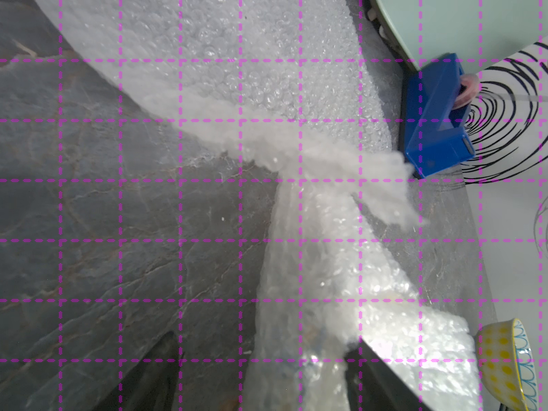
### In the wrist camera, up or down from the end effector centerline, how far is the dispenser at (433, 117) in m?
0.053 up

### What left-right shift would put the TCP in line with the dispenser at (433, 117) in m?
0.214 right

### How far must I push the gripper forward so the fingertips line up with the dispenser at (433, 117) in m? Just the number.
0.234

